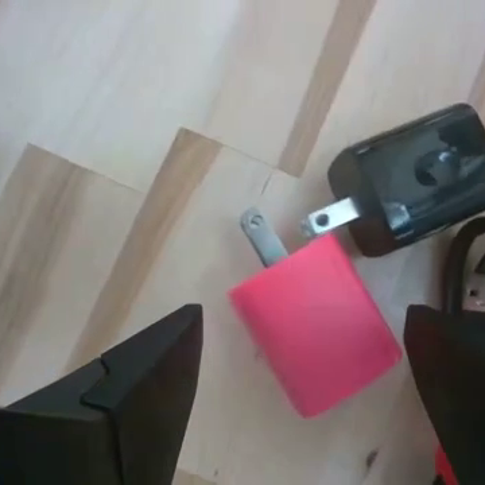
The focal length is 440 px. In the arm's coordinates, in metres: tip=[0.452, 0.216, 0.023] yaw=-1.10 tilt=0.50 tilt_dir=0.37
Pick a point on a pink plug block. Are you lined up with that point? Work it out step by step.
Pink plug block: pixel (309, 311)
Going straight down, the gripper lands at: (303, 319)
Error right in the picture ≈ 0.001 m
Error up in the picture ≈ 0.002 m
Picture right, in the arm's axes = (cos(yaw), sin(yaw)) = (cos(-1.10), sin(-1.10)) = (0.454, -0.891)
Picture up, in the arm's axes = (-sin(yaw), cos(yaw)) = (0.891, 0.454)
Move = error right · picture right + error up · picture up = 0.001 · (0.454, -0.891) + 0.002 · (0.891, 0.454) = (0.002, 0.000) m
Target = tip + move = (0.452, 0.216) + (0.002, 0.000) = (0.454, 0.216) m
Distance to move = √(0.002² + 0.000²) = 0.002 m
Lined up (within 0.02 m)? 0.002 < 0.02, so yes
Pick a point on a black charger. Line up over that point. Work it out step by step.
Black charger: pixel (419, 177)
Going straight down, the gripper lands at: (303, 319)
Error right in the picture ≈ 0.032 m
Error up in the picture ≈ 0.038 m
Picture right, in the arm's axes = (cos(yaw), sin(yaw)) = (cos(-1.10), sin(-1.10)) = (0.454, -0.891)
Picture up, in the arm's axes = (-sin(yaw), cos(yaw)) = (0.891, 0.454)
Move = error right · picture right + error up · picture up = 0.032 · (0.454, -0.891) + 0.038 · (0.891, 0.454) = (0.048, -0.011) m
Target = tip + move = (0.452, 0.216) + (0.048, -0.011) = (0.500, 0.205) m
Distance to move = √(0.048² + (-0.011)²) = 0.049 m
Lined up before moving (within 0.02 m)? 0.049 ≥ 0.02, so no
